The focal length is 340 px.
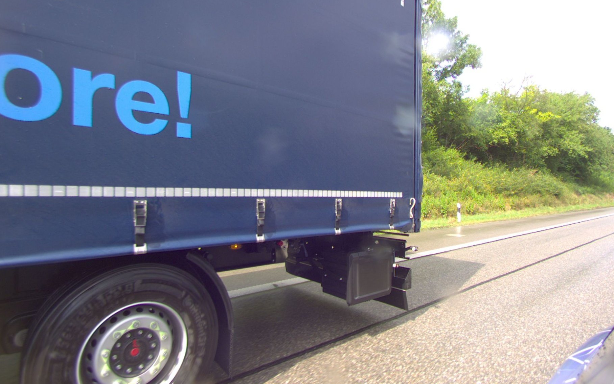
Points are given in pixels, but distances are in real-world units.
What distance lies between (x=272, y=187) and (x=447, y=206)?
2063 cm

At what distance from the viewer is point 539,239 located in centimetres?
1056

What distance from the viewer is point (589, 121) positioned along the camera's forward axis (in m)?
50.1

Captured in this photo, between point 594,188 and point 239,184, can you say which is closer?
point 239,184

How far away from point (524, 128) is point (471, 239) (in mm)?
31761

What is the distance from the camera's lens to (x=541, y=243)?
380 inches

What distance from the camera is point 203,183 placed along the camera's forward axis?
207 cm

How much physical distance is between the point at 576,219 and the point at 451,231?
11.1 metres

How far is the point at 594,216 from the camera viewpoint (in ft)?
71.0

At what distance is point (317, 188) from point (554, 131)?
55.9m

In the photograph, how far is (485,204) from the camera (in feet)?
83.0

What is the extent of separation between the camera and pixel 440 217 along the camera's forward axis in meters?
20.3

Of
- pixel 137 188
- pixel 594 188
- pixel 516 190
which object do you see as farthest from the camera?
pixel 594 188

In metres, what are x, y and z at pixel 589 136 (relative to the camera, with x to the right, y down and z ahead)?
(46.29, -8.69, 54.82)

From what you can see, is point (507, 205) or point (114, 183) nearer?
point (114, 183)

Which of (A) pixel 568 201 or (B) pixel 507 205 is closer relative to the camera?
(B) pixel 507 205

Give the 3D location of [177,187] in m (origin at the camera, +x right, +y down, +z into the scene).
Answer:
(-0.76, -0.03, 1.96)

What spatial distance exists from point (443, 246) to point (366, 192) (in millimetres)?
6938

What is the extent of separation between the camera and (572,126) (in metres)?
48.1

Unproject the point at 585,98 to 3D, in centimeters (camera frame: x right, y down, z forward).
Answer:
(3808, -1232, 4562)

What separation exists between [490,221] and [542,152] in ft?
104

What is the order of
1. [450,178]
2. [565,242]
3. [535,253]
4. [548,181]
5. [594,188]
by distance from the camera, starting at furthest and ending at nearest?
[594,188] > [548,181] > [450,178] > [565,242] > [535,253]

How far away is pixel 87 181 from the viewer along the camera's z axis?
1672 millimetres
